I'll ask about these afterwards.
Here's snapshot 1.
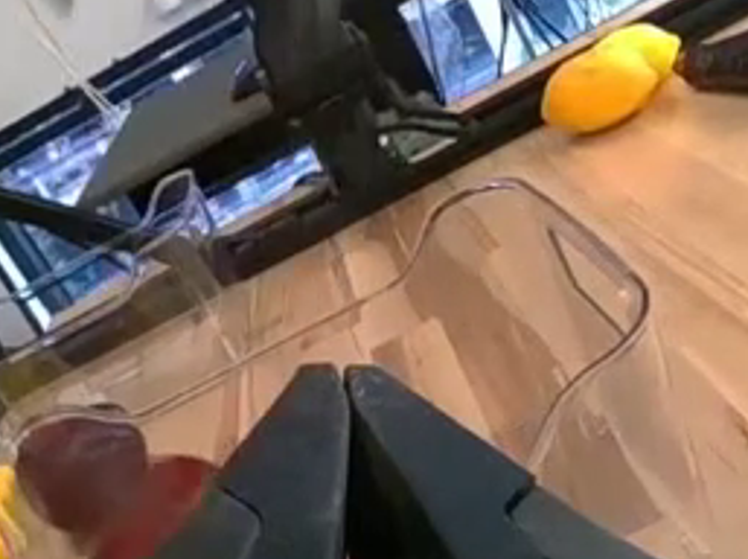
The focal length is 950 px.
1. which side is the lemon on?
right
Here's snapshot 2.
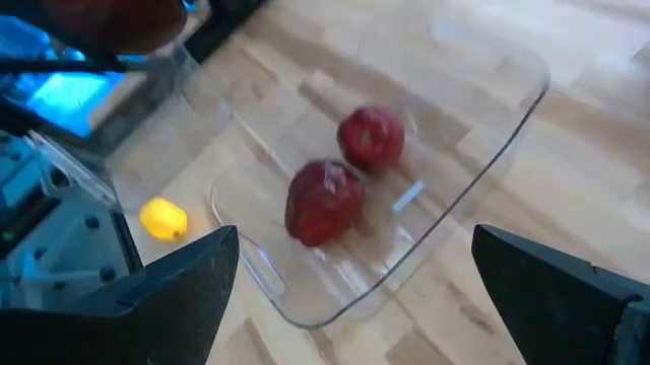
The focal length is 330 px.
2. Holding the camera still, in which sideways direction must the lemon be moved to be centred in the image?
right
